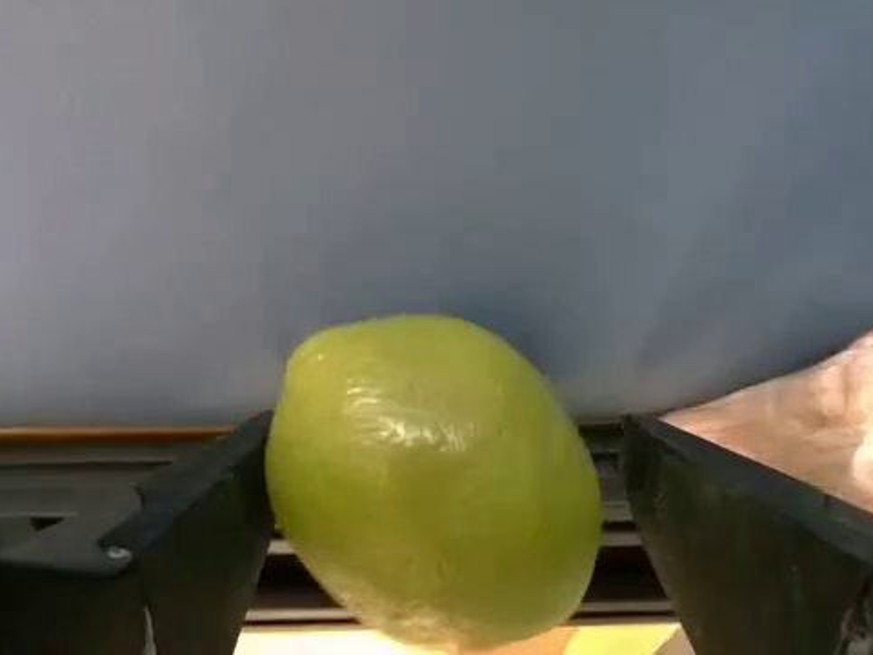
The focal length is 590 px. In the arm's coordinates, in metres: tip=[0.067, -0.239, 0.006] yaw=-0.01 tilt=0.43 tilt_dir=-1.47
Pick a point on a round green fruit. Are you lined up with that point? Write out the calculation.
Round green fruit: pixel (431, 483)
Where the gripper would land: (436, 438)
Gap right in the picture ≈ -0.004 m
Gap up in the picture ≈ 0.017 m, after correcting for the viewing angle (in raw pixels, the point is below the landing spot)
Picture right, in the arm's axes = (cos(yaw), sin(yaw)) = (cos(-0.01), sin(-0.01)) = (1.000, -0.010)
Picture up, in the arm's axes = (-sin(yaw), cos(yaw)) = (0.010, 1.000)
Move = gap right * picture right + gap up * picture up = -0.004 * (1.000, -0.010) + 0.017 * (0.010, 1.000) = (-0.004, 0.017) m
Target = tip + move = (0.067, -0.239) + (-0.004, 0.017) = (0.063, -0.222) m
Distance to move = sqrt((-0.004)^2 + 0.017^2) = 0.017 m
Lined up (within 0.02 m)? 0.017 < 0.02, so yes
